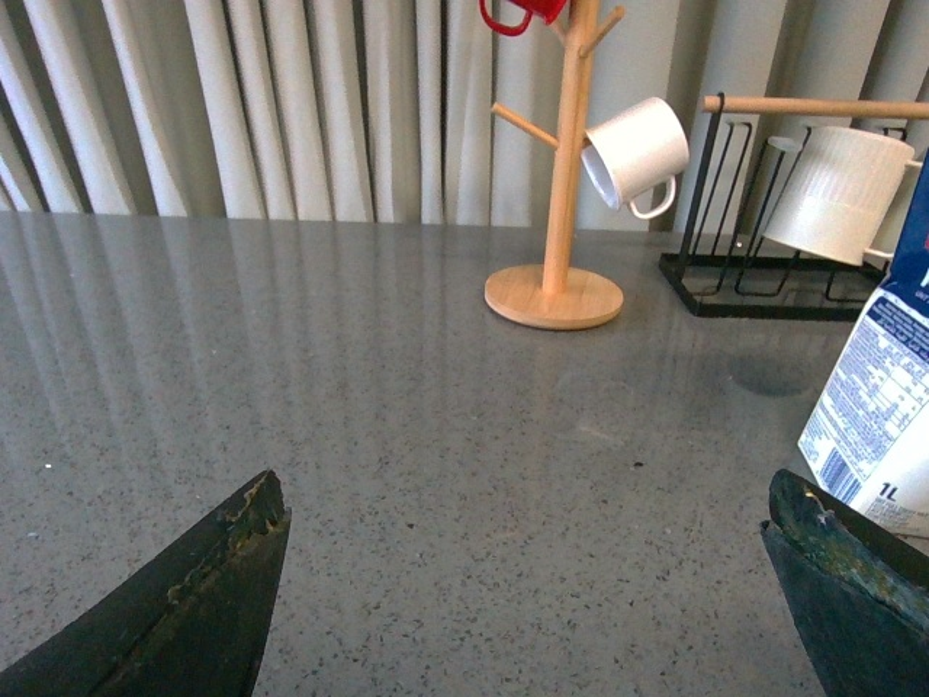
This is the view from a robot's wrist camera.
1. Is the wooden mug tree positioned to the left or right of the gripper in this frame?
Right.
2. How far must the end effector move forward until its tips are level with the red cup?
42.4 centimeters.
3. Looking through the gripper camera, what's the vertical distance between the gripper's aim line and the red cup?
Up by 6.7 centimeters.
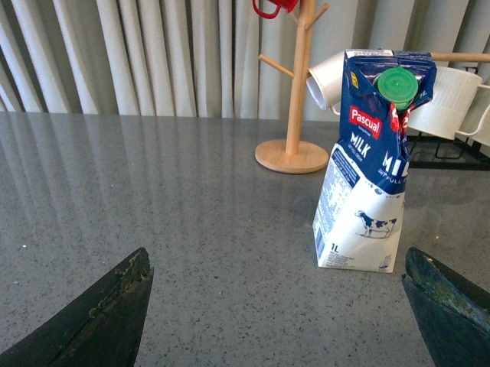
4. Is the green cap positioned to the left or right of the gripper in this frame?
Right.
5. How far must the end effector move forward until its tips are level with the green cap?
16.3 centimeters.
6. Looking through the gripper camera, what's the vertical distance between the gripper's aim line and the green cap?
Up by 2.2 centimeters.
